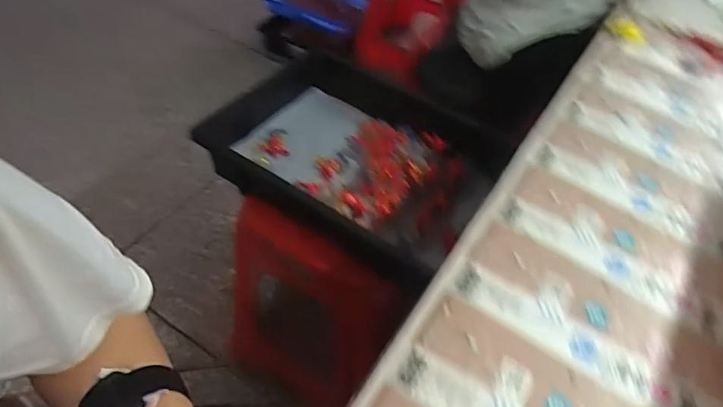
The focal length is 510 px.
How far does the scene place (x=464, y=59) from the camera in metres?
1.045

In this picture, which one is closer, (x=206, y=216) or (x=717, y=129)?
(x=717, y=129)

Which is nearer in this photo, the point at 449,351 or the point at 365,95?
the point at 449,351

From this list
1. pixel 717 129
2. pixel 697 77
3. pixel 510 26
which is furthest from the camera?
pixel 510 26

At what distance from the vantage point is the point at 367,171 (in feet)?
2.704

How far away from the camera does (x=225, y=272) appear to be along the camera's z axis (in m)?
1.239

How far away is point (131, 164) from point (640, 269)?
1.425 m

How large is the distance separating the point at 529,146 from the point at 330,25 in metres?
1.332

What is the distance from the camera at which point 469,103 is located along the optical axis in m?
1.075

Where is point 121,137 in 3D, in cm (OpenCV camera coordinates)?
(-70.5, -19.5, 152.9)

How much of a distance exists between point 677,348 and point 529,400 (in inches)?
5.92

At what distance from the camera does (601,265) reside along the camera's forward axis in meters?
0.458

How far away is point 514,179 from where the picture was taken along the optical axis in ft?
1.713

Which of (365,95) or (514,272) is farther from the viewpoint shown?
(365,95)

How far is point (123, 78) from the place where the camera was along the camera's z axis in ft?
5.505

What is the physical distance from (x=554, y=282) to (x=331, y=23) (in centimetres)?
149.7

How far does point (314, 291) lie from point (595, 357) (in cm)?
50.7

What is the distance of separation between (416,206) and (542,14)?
0.441 m

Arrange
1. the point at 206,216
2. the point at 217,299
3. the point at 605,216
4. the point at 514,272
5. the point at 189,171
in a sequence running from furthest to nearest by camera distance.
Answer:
the point at 189,171
the point at 206,216
the point at 217,299
the point at 605,216
the point at 514,272

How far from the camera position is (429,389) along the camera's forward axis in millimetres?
375

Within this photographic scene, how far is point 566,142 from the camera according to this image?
56.7 cm

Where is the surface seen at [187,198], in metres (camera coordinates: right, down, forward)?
(-0.487, -0.014, 1.450)

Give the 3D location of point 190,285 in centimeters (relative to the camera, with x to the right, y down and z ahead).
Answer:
(-41.3, 19.7, 124.2)
